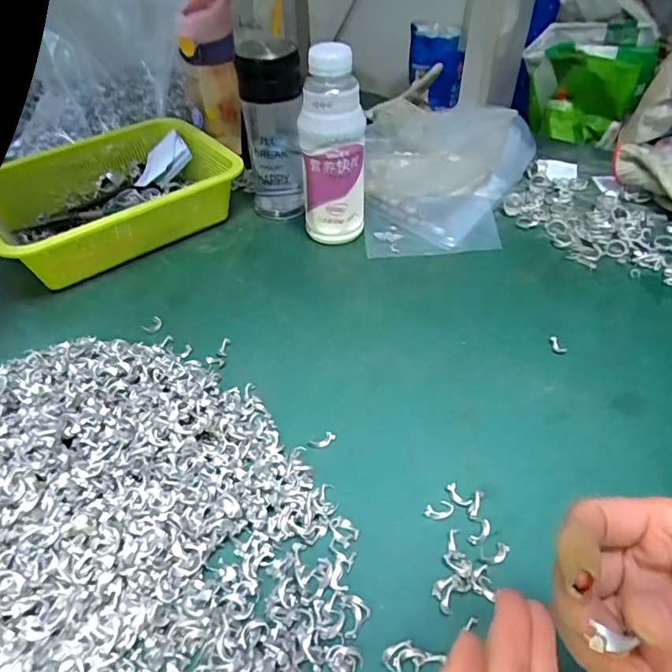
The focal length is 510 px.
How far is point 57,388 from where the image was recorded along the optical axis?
1.266 feet

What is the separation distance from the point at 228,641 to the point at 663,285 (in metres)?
0.512

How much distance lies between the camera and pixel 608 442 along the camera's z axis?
0.391 metres

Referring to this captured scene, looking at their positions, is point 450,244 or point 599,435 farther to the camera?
point 450,244

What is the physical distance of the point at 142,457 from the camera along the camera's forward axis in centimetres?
36.1

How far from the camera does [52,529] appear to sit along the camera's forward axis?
0.308 meters

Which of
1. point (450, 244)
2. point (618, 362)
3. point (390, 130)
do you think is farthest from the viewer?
point (390, 130)

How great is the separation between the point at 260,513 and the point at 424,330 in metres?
0.234

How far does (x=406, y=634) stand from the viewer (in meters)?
0.300

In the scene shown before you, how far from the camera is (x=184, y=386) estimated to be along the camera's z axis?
401mm

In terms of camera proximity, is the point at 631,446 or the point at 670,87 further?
the point at 670,87

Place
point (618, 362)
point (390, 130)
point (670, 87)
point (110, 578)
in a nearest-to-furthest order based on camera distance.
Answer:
point (110, 578)
point (618, 362)
point (390, 130)
point (670, 87)

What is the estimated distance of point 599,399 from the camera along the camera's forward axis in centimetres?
42.2

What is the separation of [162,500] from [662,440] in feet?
1.216

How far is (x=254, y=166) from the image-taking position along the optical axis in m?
0.606

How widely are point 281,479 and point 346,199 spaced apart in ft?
1.041

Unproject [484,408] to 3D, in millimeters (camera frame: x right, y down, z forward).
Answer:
(122, 59, 421)

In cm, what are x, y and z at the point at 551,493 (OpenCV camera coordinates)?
(15.2, 11.1, 36.0)

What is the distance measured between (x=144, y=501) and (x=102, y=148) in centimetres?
55.6

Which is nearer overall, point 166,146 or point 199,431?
point 199,431

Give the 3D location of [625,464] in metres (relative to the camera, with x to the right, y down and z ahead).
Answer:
(0.214, 0.095, 0.378)

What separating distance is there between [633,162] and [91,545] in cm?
68.6

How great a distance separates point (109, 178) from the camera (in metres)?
0.633
